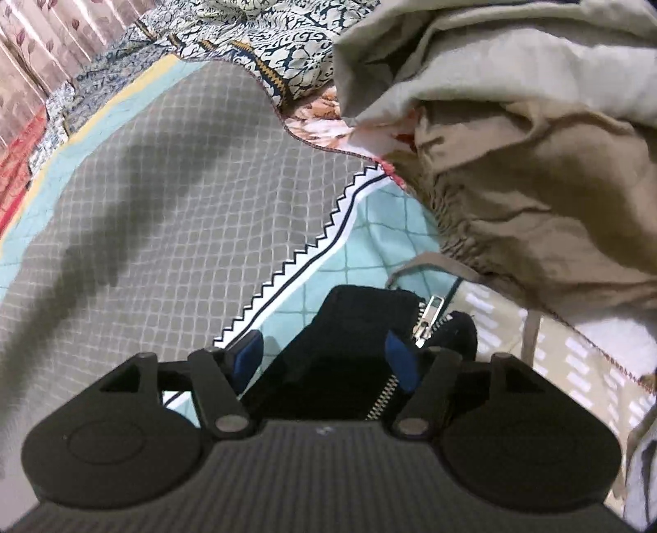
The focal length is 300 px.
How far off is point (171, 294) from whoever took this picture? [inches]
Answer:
9
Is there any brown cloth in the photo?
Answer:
Yes, at the right.
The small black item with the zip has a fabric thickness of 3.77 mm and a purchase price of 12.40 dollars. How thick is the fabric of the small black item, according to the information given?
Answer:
Its fabric is 3.77 mm thick.
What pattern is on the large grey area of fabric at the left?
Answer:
It has a grid of pale crossing lines.
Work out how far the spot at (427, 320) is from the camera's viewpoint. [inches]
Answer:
6
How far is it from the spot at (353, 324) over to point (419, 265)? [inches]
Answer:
2
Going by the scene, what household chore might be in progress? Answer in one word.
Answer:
Tidying
